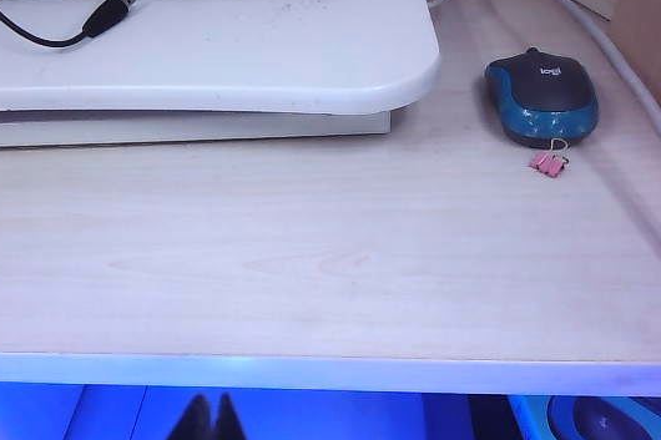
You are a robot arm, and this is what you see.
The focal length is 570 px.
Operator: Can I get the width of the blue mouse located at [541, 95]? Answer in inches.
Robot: About 2.2 in across.
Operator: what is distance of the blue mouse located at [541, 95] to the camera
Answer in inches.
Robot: Around 13.4 in.
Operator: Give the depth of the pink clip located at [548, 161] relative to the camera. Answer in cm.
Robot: Looks like 33.2 cm.
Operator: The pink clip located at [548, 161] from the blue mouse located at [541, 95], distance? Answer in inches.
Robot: I'd say 1.6 in.
